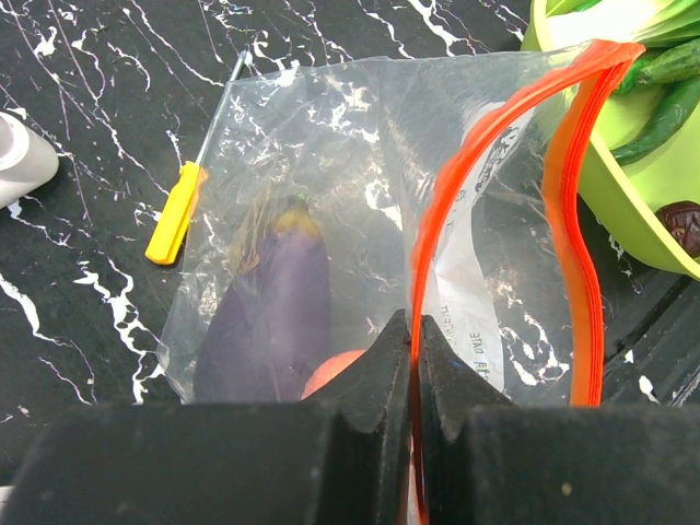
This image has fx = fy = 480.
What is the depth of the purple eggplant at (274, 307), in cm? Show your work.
Real span ≈ 7.4 cm
Edge pixels: (225, 291), (329, 325)
Apparent span = √((329 − 225)² + (325 − 291)²) = 109 px
Distance from the camera = focal length × real span ÷ apparent span = 480 × 7.4 ÷ 109 = 32.6 cm
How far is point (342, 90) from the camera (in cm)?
35.8
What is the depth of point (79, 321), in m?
0.295
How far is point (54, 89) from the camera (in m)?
0.305
